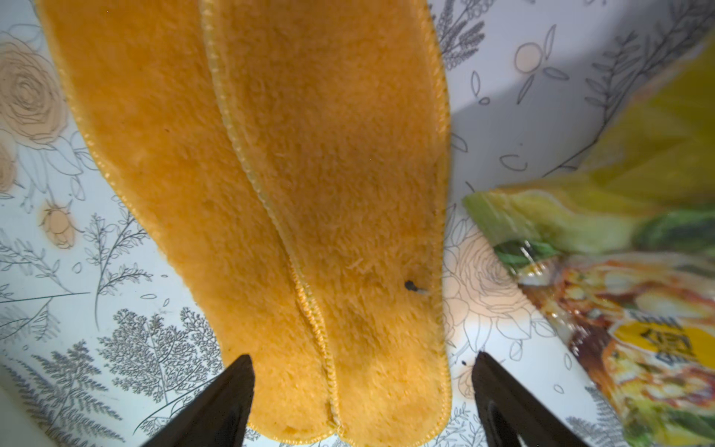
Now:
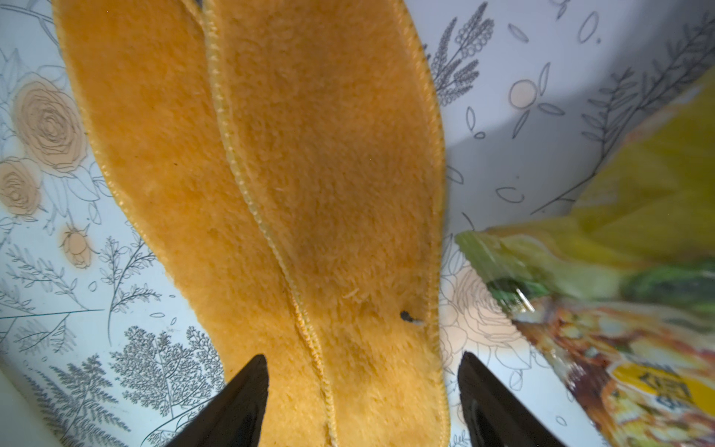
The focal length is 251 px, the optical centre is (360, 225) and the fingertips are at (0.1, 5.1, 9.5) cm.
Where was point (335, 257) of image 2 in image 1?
[338, 226]
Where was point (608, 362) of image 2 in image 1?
[610, 322]
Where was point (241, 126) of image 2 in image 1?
[239, 87]
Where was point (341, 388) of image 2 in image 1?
[344, 361]
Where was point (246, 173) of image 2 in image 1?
[244, 138]
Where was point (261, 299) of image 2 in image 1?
[260, 274]
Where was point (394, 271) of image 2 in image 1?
[398, 240]
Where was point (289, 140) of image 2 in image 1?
[290, 102]
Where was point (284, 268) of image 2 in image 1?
[285, 239]
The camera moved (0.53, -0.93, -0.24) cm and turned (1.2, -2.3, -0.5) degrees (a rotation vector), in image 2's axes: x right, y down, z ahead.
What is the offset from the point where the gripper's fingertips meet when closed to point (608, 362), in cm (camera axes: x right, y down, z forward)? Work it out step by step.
Same point in image 1: (610, 322)
Lens distortion: small
Without the rotation = (610, 322) rotated by (-1.2, 2.3, 0.5) degrees = (632, 335)
Shift in y = 335 - 362 = -27 px
Pixels from centre = 335 - 225 = 110 px
Depth = (focal length * move down - pixels from centre * move ahead) / shift = (251 * (-0.93) - 110 * (-0.24)) / (-27) = (-233.43 - (-26.4)) / (-27) = -207.03 / (-27) = 7.7 cm
Right of the camera ~ 7.6 cm
Down from the camera ~ 3.9 cm
Offset = (right, down, depth) - fingertips = (7.6, 3.9, 7.7) - (0.1, 5.1, 9.5) = (7.5, -1.2, -1.8) cm
Between the fingers? no
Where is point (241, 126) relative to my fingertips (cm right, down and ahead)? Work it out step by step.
Same point in image 1: (239, 87)
Lens distortion: small
Without the rotation = (239, 87) rotated by (-1.2, 2.3, 0.5) degrees = (254, 95)
Shift in y = 95 - 126 = -31 px
Pixels from centre = 95 - 225 = -130 px
Depth = (focal length * move down - pixels from centre * move ahead) / shift = (251 * (-0.93) - (-130) * (-0.24)) / (-31) = (-233.43 - 31.2) / (-31) = -264.63 / (-31) = 8.5 cm
Right of the camera ~ -4.1 cm
Down from the camera ~ -3.1 cm
Offset = (right, down, depth) - fingertips = (-4.1, -3.1, 8.5) - (0.1, 5.1, 9.5) = (-4.2, -8.2, -1.0) cm
Between the fingers? no
